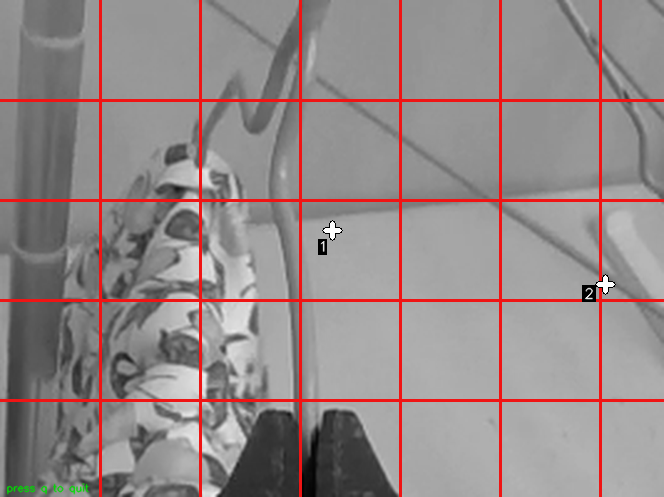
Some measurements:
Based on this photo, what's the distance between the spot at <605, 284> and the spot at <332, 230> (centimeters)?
23.9 centimetres
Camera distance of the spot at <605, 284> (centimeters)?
83.9 centimetres
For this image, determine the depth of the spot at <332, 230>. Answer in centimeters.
81.8 centimetres
